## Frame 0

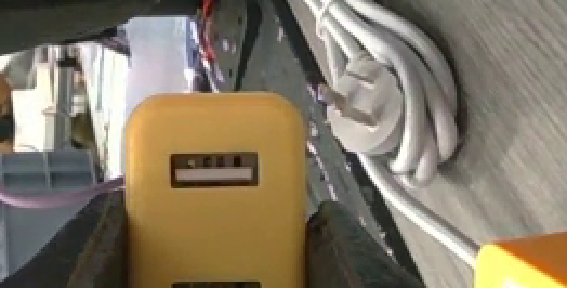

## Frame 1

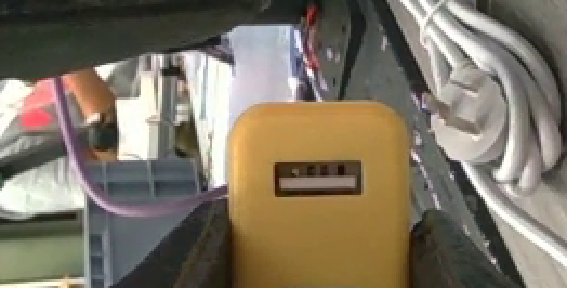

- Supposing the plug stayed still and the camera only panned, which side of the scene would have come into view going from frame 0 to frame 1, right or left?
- Left.
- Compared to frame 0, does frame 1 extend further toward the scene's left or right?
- Left.
